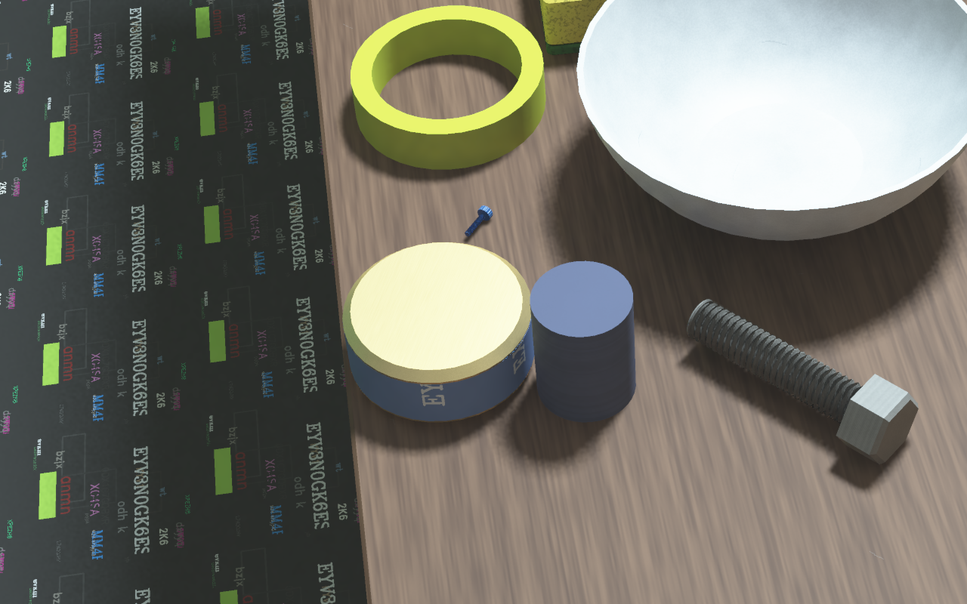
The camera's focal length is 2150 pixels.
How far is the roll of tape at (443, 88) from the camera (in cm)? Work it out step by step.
Real size ≈ 9.5 cm
Edge pixels: (354, 98), (544, 77)
Apparent size = √((544 - 354)² + (98 - 77)²) = 191 px
Distance = focal length · real size / apparent size = 2150 · 9.5 / 191 = 106.9 cm
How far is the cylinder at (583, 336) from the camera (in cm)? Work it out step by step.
Real size ≈ 7.2 cm
Edge pixels: (579, 261), (588, 421)
Apparent size = √((588 - 579)² + (421 - 261)²) = 160 px
Distance = focal length · real size / apparent size = 2150 · 7.2 / 160 = 96.8 cm
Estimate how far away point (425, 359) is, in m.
0.935
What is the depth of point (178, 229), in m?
2.074
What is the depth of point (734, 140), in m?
1.059
